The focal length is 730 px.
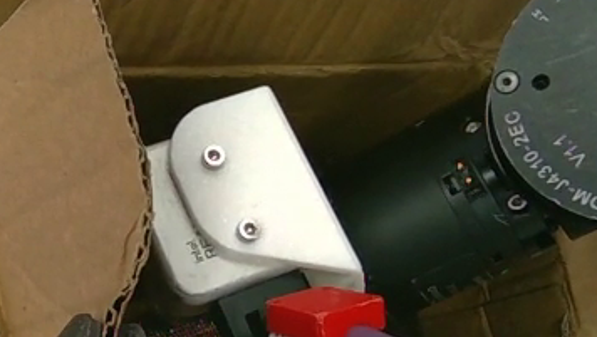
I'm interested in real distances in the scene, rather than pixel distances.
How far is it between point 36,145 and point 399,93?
0.142m

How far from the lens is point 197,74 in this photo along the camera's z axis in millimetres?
217

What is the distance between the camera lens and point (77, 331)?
0.123 m

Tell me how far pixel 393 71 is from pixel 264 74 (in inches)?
1.76

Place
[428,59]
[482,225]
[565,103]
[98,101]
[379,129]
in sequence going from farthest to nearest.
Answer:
1. [379,129]
2. [428,59]
3. [482,225]
4. [565,103]
5. [98,101]

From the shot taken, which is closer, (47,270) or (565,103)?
(47,270)

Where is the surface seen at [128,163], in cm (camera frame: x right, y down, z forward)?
(-3.2, -0.1, 13.3)

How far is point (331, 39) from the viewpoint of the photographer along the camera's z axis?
0.230 m

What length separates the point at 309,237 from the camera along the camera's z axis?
17.5 centimetres

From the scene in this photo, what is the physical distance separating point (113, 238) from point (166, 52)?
0.087 m

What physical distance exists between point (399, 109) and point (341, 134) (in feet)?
0.070

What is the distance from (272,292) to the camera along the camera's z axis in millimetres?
174

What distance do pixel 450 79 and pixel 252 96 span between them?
9.9cm

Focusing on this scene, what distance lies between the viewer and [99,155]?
138 mm

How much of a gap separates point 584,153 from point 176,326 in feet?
0.315

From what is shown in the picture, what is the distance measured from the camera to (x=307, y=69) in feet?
0.768

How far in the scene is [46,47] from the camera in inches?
5.98

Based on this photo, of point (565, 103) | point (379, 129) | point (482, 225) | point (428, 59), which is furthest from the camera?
point (379, 129)

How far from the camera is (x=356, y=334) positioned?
15.9 cm

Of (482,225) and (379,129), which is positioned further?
(379,129)

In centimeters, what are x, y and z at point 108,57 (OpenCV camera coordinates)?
(-3.7, -2.2, 14.0)

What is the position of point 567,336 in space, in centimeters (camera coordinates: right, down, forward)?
(10.5, 6.8, 31.3)
